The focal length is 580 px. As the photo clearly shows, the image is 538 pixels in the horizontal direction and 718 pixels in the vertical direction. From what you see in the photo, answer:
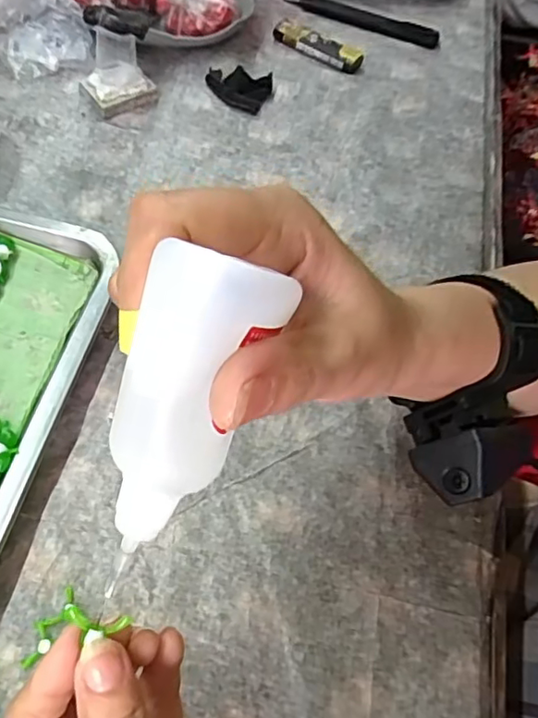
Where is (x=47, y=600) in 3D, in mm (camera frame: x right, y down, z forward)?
(-108, 116, 253)

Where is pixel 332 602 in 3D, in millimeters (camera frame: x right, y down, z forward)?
(26, 119, 279)

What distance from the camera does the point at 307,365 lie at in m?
0.143

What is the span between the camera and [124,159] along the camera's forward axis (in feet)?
1.384

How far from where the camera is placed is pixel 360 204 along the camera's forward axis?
0.429 m

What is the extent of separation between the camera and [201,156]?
17.14 inches

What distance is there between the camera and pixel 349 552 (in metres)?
0.293

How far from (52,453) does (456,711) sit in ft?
0.744

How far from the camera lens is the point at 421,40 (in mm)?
543

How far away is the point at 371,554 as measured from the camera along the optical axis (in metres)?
0.295

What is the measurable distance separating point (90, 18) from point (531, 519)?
0.465m

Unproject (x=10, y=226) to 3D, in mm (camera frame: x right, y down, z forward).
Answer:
(-169, -83, 349)

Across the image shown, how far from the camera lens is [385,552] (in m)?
0.296

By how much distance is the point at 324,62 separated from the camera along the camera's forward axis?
0.510 m
